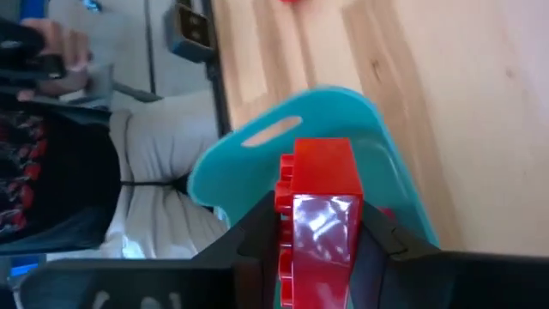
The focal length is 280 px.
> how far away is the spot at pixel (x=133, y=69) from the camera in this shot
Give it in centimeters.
Approx. 228.7 cm
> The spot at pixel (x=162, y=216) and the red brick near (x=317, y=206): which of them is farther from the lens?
The spot at pixel (x=162, y=216)
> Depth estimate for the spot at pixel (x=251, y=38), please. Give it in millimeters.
Approx. 285 mm
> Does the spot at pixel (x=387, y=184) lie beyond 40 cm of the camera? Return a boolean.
False
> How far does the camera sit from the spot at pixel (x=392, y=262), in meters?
Approx. 0.056 m
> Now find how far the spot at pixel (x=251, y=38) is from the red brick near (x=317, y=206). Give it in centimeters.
Approx. 25.3 cm
